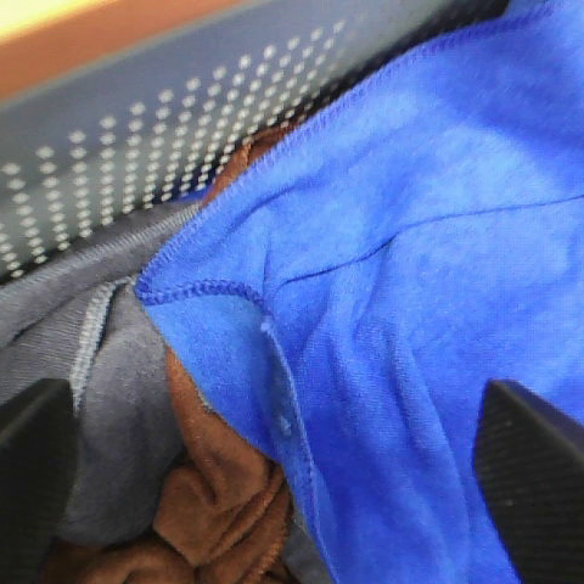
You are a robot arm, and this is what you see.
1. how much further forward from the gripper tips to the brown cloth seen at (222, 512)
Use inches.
3.5 inches
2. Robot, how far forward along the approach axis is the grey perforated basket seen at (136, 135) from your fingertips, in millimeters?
103 millimeters
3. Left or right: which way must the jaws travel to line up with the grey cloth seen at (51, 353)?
Left
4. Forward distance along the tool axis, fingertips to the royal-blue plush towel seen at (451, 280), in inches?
4.9 inches
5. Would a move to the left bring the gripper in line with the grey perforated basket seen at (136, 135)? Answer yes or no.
Yes
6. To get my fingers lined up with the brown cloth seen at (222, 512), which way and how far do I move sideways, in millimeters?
21 millimeters to the left
